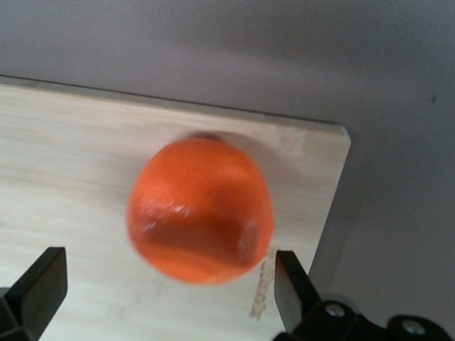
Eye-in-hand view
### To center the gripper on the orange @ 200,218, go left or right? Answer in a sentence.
The orange @ 200,218 is positioned to the gripper's right.

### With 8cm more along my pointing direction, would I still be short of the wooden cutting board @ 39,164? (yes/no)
No

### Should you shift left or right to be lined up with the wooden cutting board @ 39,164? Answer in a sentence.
Relative to the end effector, the wooden cutting board @ 39,164 falls on the left.

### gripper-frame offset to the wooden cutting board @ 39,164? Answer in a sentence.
Using the gripper's own axes, the move from the fingertips to the wooden cutting board @ 39,164 is 8.8cm left, 3.8cm up and 6.5cm forward.

